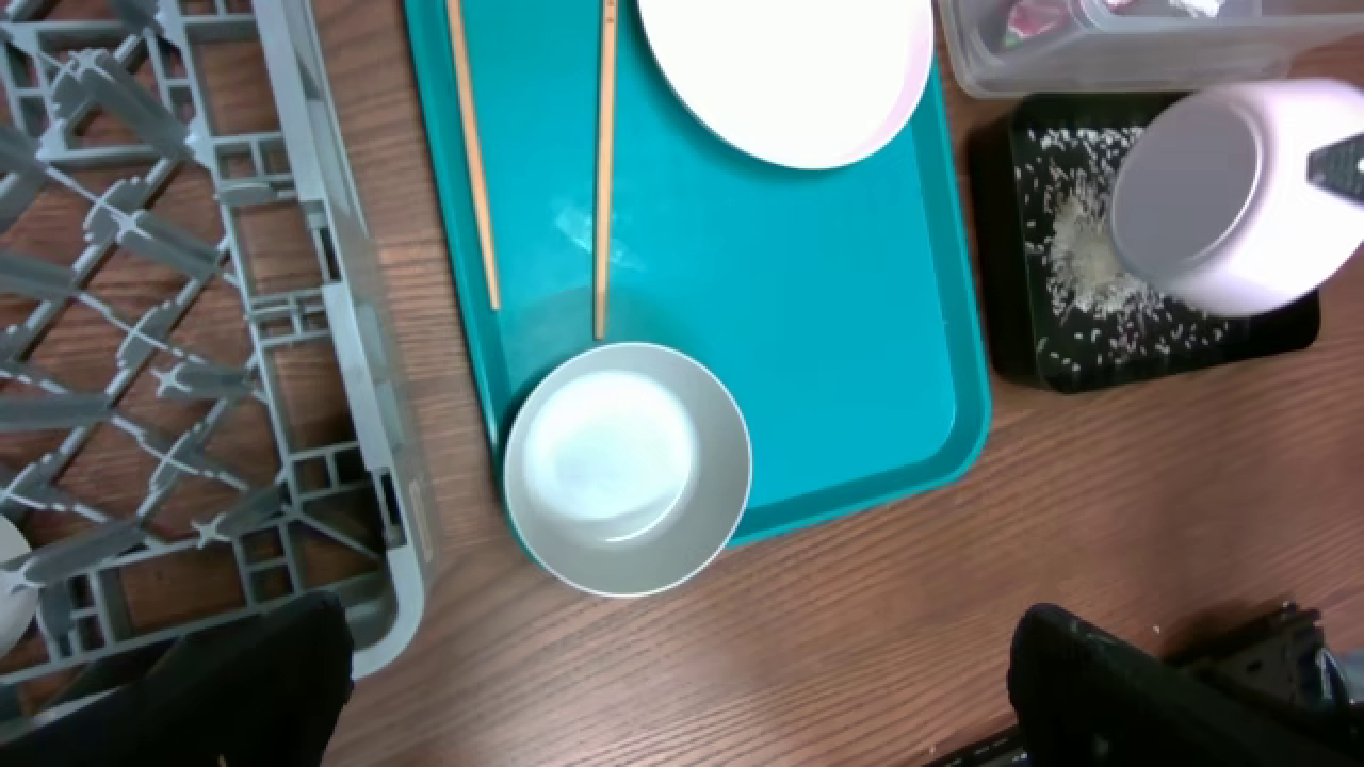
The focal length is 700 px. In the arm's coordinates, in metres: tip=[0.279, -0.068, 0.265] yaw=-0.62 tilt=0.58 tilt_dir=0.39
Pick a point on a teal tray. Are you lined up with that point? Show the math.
Teal tray: pixel (793, 269)
Going straight down, the gripper lands at: (511, 469)
Error right in the image ≈ 0.163 m
Error up in the image ≈ 0.111 m
Image right, in the arm's axes = (cos(yaw), sin(yaw)) = (cos(-0.62), sin(-0.62)) = (0.814, -0.581)
Image up, in the arm's axes = (-sin(yaw), cos(yaw)) = (0.581, 0.814)
Move = error right * image right + error up * image up = 0.163 * (0.814, -0.581) + 0.111 * (0.581, 0.814) = (0.197, -0.004) m
Goal = tip + move = (0.279, -0.068) + (0.197, -0.004) = (0.476, -0.072) m
Distance to move = sqrt(0.197^2 + (-0.004)^2) = 0.197 m
Lined up (within 0.02 m)? 0.197 >= 0.02, so no
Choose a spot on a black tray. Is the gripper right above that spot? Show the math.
Black tray: pixel (1002, 150)
Going straight down, the gripper lands at: (511, 469)
Error right in the image ≈ 0.291 m
Error up in the image ≈ 0.189 m
Image right, in the arm's axes = (cos(yaw), sin(yaw)) = (cos(-0.62), sin(-0.62)) = (0.814, -0.581)
Image up, in the arm's axes = (-sin(yaw), cos(yaw)) = (0.581, 0.814)
Move = error right * image right + error up * image up = 0.291 * (0.814, -0.581) + 0.189 * (0.581, 0.814) = (0.347, -0.015) m
Goal = tip + move = (0.279, -0.068) + (0.347, -0.015) = (0.626, -0.083) m
Distance to move = sqrt(0.347^2 + (-0.015)^2) = 0.347 m
Lined up (within 0.02 m)? 0.347 >= 0.02, so no
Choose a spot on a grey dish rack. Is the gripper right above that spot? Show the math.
Grey dish rack: pixel (248, 158)
Going straight down, the gripper lands at: (511, 469)
Error right in the image ≈ -0.116 m
Error up in the image ≈ 0.141 m
Image right, in the arm's axes = (cos(yaw), sin(yaw)) = (cos(-0.62), sin(-0.62)) = (0.814, -0.581)
Image up, in the arm's axes = (-sin(yaw), cos(yaw)) = (0.581, 0.814)
Move = error right * image right + error up * image up = -0.116 * (0.814, -0.581) + 0.141 * (0.581, 0.814) = (-0.013, 0.182) m
Goal = tip + move = (0.279, -0.068) + (-0.013, 0.182) = (0.266, 0.114) m
Distance to move = sqrt((-0.013)^2 + 0.182^2) = 0.182 m
Lined up (within 0.02 m)? 0.182 >= 0.02, so no
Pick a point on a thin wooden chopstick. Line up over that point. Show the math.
Thin wooden chopstick: pixel (472, 116)
Going straight down, the gripper lands at: (511, 469)
Error right in the image ≈ -0.020 m
Error up in the image ≈ 0.174 m
Image right, in the arm's axes = (cos(yaw), sin(yaw)) = (cos(-0.62), sin(-0.62)) = (0.814, -0.581)
Image up, in the arm's axes = (-sin(yaw), cos(yaw)) = (0.581, 0.814)
Move = error right * image right + error up * image up = -0.020 * (0.814, -0.581) + 0.174 * (0.581, 0.814) = (0.085, 0.153) m
Goal = tip + move = (0.279, -0.068) + (0.085, 0.153) = (0.364, 0.085) m
Distance to move = sqrt(0.085^2 + 0.153^2) = 0.175 m
Lined up to begin with (within 0.02 m)? 0.175 >= 0.02, so no
